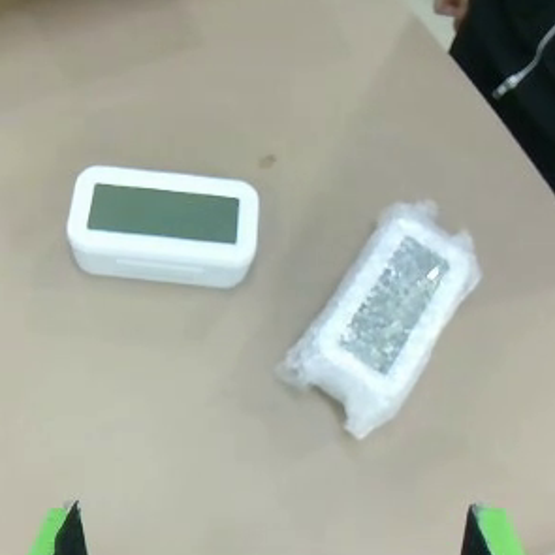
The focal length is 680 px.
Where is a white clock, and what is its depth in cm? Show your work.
Position in the image: (164, 224)
Opposite edges: (68, 216), (257, 236)
Size in pixels = √((257 - 68)² + (236 - 216)²) = 190 px
Actual size ≈ 13.7 cm
Distance from the camera = focal length × actual size / size in pixels = 680 × 13.7 / 190 = 49.0 cm
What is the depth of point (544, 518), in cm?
48.4
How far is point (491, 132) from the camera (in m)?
0.608
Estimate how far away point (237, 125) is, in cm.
57.4
